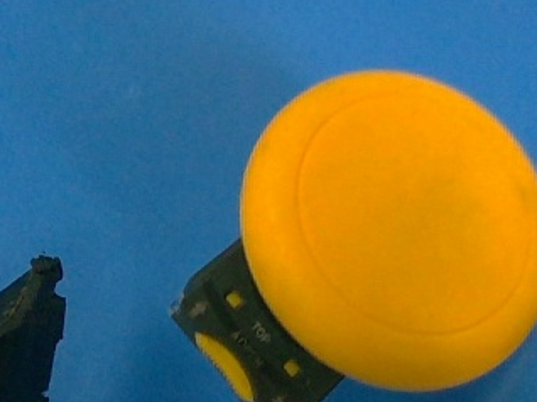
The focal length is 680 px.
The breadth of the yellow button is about 3.8 cm.
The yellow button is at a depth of 7.6 cm.
